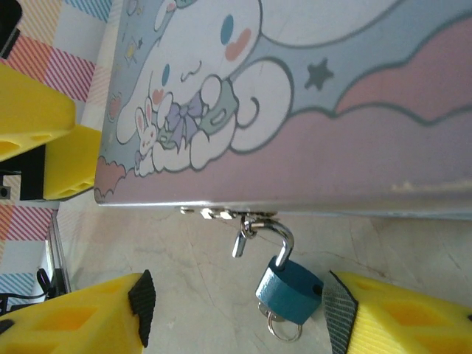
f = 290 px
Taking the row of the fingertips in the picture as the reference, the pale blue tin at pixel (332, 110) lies above it.
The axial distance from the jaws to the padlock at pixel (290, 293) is 15 millimetres.
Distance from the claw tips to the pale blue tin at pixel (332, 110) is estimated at 66 millimetres.
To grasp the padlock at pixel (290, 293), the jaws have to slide right.
